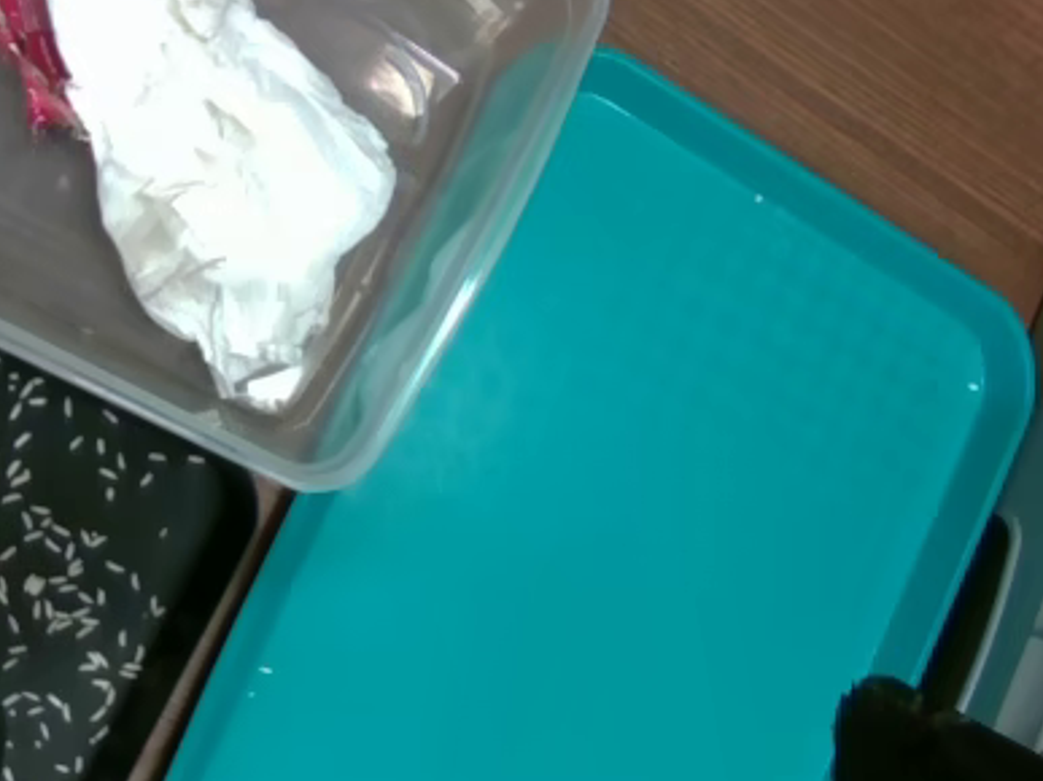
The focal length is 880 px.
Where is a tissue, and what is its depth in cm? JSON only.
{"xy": [243, 165], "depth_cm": 30.0}
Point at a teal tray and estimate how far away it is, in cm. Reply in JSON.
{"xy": [567, 623], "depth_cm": 37.7}
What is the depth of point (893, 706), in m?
0.085
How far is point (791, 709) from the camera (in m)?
0.407
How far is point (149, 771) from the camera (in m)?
0.335
